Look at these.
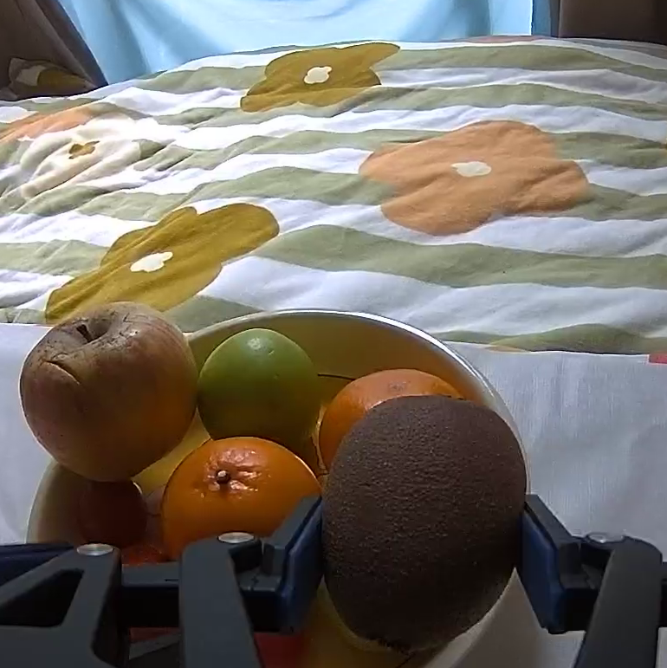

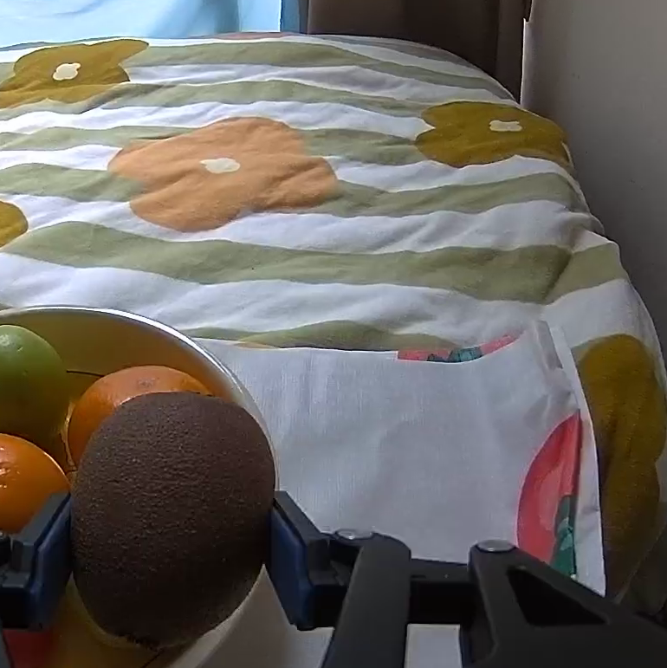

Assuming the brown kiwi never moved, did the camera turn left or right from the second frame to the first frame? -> left
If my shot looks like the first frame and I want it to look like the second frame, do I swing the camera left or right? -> right
